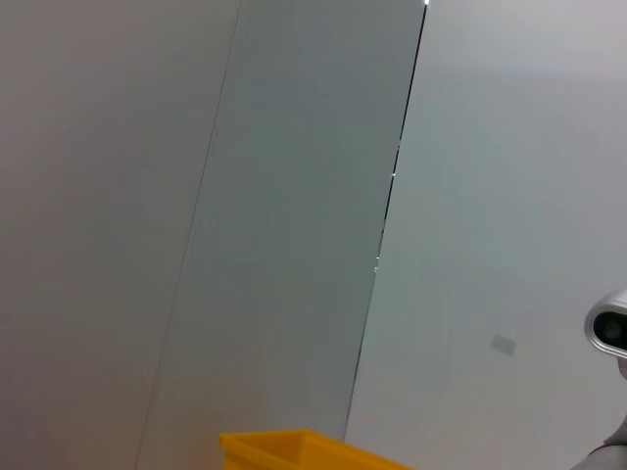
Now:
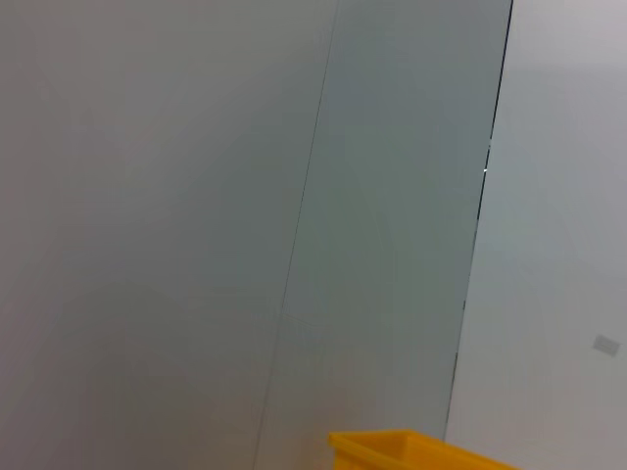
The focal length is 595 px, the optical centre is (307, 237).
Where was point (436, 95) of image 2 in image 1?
[348, 88]
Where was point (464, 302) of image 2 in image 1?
[370, 300]
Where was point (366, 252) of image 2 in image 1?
[270, 244]
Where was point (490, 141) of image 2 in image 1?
[399, 141]
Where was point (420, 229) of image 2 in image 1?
[328, 224]
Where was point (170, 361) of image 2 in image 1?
[38, 356]
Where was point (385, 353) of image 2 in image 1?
[286, 351]
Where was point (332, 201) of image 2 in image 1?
[234, 188]
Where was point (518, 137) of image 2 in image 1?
[427, 138]
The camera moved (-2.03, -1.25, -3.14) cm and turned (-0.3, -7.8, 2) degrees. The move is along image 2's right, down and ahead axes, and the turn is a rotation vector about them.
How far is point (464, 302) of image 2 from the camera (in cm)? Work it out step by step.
Match in image 1: (370, 300)
Lens distortion: small
Without the rotation = (370, 300) rotated by (0.3, 7.8, -2) degrees = (456, 295)
Parallax in x = 456 - 464 = -8 px, too small to triangulate
Estimated depth: about 90.0 cm
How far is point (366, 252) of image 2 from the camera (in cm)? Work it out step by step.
Match in image 1: (270, 244)
Lens distortion: small
Without the rotation = (270, 244) rotated by (0.3, 7.8, -2) degrees = (351, 241)
Parallax in x = 351 - 366 = -15 px
Pixels from centre = 351 - 307 = 44 px
Depth = (focal length * move right - pixels from centre * move ahead) / parallax = (595 * (-2.03) - 44 * (-3.14)) / (-15) = (-1207.85 - (-138.16)) / (-15) = -1069.69 / (-15) = 71.3 cm
